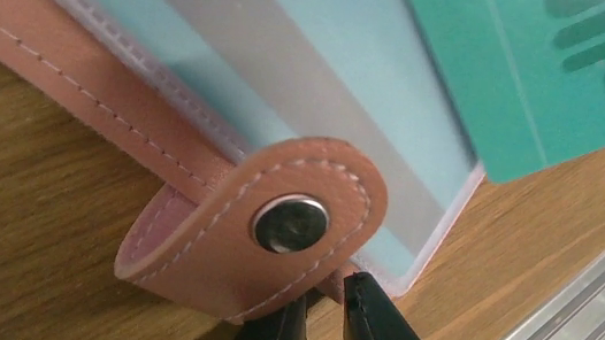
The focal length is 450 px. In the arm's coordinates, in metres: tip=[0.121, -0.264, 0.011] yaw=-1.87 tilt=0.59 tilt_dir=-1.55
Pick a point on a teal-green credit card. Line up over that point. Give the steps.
Teal-green credit card: pixel (560, 49)
Where the gripper would land: (323, 301)
Offset right in the picture ~ 0.039 m
Offset up in the picture ~ 0.052 m
Picture right, in the arm's axes = (cos(yaw), sin(yaw)) = (cos(-1.87), sin(-1.87)) = (-0.295, -0.956)
Picture up, in the arm's axes = (-sin(yaw), cos(yaw)) = (0.956, -0.295)
Move = offset right * picture right + offset up * picture up = 0.039 * (-0.295, -0.956) + 0.052 * (0.956, -0.295) = (0.038, -0.053) m
Target = tip + move = (0.121, -0.264) + (0.038, -0.053) = (0.159, -0.317) m
Length of the move = sqrt(0.038**2 + (-0.053)**2) = 0.065 m
Already lined up (within 0.02 m)? 0.065 >= 0.02, so no
